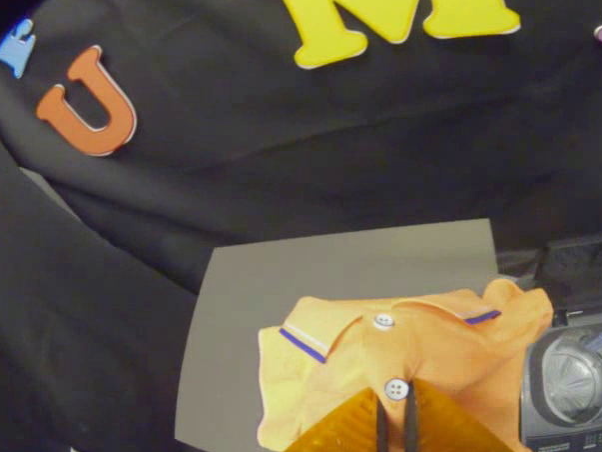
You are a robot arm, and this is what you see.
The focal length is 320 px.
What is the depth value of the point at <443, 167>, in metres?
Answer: 0.690 m
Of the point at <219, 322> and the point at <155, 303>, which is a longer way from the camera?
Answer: The point at <155, 303>
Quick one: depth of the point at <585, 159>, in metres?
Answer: 0.567 m
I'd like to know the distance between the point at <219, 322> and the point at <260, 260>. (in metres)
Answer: 0.102 m
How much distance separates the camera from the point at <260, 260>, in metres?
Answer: 0.402 m
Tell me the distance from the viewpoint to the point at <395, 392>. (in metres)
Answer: 0.105 m
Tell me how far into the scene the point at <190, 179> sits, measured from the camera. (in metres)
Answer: 0.786 m
